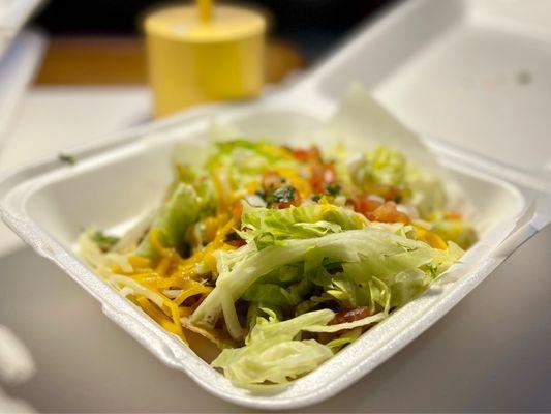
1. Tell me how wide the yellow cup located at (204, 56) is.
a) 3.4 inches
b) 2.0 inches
a) 3.4 inches
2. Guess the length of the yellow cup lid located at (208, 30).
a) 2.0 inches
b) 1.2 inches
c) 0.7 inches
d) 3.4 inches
d) 3.4 inches
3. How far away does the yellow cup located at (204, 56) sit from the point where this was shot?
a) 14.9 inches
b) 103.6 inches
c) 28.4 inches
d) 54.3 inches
c) 28.4 inches
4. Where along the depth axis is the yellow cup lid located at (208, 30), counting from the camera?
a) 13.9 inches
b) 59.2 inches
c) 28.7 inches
c) 28.7 inches
